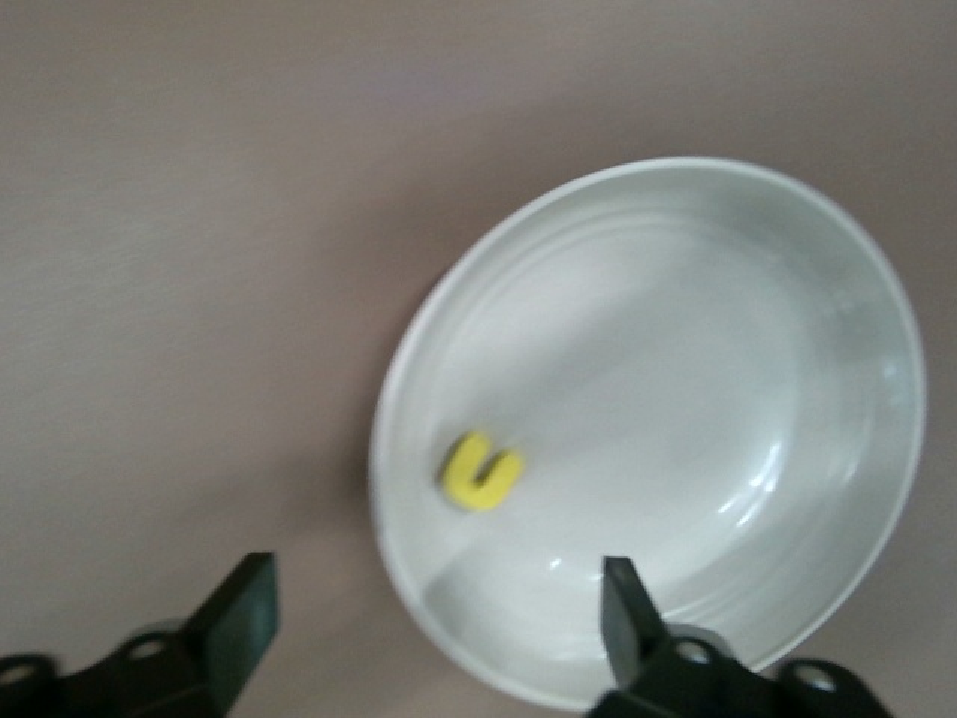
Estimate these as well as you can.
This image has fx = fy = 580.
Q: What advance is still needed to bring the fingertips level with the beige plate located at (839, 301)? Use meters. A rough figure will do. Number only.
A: 0.05
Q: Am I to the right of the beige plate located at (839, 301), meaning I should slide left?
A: no
